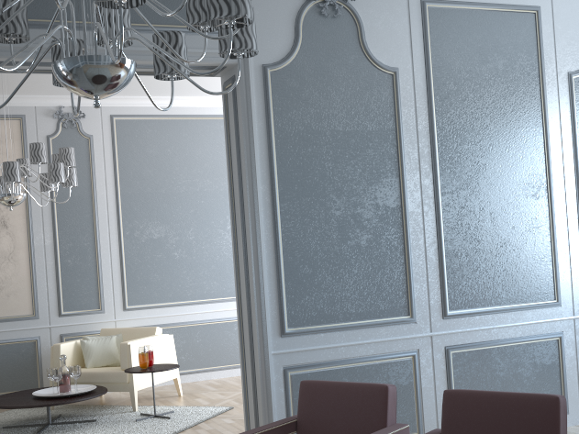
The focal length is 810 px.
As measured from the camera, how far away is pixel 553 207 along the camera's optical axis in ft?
16.4

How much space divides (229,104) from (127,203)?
3.46 metres

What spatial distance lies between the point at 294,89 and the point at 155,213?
3667 millimetres

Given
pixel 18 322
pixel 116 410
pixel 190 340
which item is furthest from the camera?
pixel 190 340

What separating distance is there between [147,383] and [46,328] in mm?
1321

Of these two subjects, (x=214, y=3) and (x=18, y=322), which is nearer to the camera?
(x=214, y=3)

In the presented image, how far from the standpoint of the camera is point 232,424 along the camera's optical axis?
568 centimetres

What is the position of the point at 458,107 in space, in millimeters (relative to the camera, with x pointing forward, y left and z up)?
(4784, -986, 636)

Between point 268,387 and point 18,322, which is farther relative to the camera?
point 18,322

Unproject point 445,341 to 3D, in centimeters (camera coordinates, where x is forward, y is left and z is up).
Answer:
(465, -90, -72)

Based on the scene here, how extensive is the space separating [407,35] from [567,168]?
4.37 ft

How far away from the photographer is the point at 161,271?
25.4ft

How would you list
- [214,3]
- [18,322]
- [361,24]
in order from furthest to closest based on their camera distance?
1. [18,322]
2. [361,24]
3. [214,3]

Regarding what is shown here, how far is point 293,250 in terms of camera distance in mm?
4328

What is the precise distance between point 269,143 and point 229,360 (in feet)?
13.4

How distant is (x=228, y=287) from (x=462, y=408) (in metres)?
5.15

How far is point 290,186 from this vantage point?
4349mm

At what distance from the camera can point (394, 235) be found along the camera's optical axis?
15.0 feet

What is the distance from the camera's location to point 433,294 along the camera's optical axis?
183 inches

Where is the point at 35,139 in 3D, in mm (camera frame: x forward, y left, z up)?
(7385, 2300, 696)

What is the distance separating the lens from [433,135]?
15.4 ft

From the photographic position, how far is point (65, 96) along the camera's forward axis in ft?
24.4
